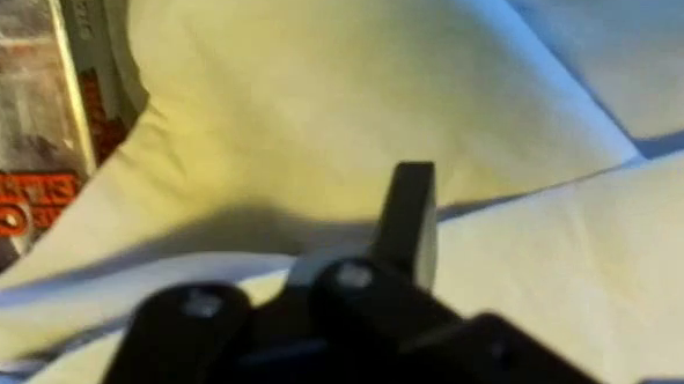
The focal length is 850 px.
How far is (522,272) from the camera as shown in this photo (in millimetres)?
256

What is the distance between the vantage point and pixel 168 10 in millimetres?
294

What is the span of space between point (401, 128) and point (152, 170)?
143 mm

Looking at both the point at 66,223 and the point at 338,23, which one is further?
the point at 66,223

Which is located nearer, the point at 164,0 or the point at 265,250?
the point at 164,0

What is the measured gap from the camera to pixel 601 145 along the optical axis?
0.790 ft

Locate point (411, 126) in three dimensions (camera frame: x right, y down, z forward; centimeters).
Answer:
(2.1, -2.0, 26.2)

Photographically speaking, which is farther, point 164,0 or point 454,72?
point 164,0

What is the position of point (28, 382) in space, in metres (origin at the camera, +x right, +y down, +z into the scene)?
(-0.132, 0.081, 0.410)

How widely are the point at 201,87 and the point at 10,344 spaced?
161 millimetres

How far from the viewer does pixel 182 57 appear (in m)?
0.309

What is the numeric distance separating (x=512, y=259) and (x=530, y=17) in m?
0.073

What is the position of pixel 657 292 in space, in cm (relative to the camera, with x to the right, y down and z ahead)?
(9.2, 3.0, 24.2)

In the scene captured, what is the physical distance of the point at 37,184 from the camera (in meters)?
0.384

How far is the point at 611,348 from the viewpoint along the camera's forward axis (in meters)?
0.252

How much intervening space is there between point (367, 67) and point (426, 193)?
125 millimetres

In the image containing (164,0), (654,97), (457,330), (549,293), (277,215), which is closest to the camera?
(457,330)

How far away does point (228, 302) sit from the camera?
115 millimetres

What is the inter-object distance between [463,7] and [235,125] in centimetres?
10.8

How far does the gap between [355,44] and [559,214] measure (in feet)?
0.265

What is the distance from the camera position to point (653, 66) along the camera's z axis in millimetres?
230

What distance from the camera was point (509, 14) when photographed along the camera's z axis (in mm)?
238

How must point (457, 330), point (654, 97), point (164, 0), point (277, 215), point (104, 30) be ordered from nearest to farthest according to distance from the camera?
1. point (457, 330)
2. point (654, 97)
3. point (164, 0)
4. point (277, 215)
5. point (104, 30)
